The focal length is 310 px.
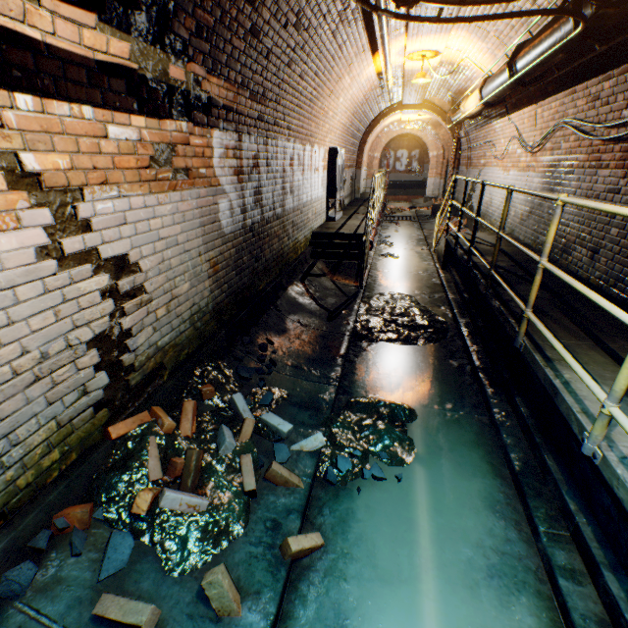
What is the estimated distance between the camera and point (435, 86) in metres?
10.5

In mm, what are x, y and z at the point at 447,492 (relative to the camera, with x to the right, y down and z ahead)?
(1113, 1480, 2609)

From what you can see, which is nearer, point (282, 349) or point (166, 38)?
point (166, 38)

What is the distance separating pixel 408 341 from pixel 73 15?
462cm

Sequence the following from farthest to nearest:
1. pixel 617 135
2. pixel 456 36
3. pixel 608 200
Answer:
pixel 456 36
pixel 608 200
pixel 617 135

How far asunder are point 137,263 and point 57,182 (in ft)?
2.54

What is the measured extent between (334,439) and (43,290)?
252 cm

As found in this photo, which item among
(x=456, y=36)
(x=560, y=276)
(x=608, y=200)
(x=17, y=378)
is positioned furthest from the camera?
(x=456, y=36)

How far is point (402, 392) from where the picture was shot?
3768 millimetres

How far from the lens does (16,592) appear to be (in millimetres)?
1620

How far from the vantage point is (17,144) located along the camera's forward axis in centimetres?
158

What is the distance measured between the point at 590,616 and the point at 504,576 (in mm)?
423

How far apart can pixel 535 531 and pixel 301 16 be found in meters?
5.76

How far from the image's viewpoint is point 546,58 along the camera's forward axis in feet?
12.5

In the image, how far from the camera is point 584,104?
4.51 metres

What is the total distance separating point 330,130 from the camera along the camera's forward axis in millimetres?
8148

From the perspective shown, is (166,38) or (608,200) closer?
(166,38)

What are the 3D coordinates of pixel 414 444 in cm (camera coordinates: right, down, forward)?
(98, 127, 305)

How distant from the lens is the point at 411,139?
31.8 m

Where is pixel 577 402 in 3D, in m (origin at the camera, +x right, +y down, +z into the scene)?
(1.78, 0.60, 2.13)

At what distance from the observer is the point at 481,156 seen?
10148 millimetres

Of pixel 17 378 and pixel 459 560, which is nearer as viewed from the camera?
pixel 17 378

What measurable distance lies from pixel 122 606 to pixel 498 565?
2.32 meters
